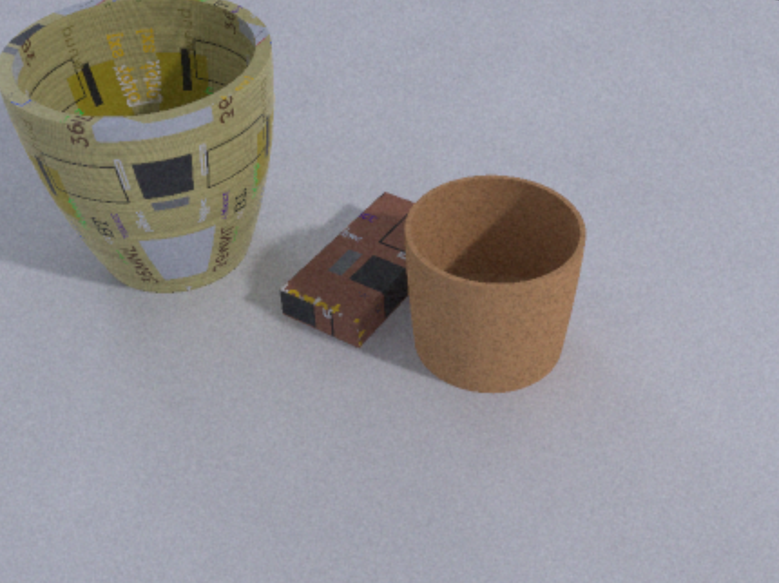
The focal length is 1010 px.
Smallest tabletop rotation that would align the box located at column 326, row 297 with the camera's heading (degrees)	34
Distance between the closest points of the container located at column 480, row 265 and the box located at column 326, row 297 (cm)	0.7
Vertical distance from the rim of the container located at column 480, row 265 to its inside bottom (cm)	3.3
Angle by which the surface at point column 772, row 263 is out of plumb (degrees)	90
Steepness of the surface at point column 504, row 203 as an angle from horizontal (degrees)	88
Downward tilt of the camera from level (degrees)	42
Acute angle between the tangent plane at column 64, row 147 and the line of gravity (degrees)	3
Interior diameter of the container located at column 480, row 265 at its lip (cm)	4.4
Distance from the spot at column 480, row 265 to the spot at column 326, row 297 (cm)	4.7
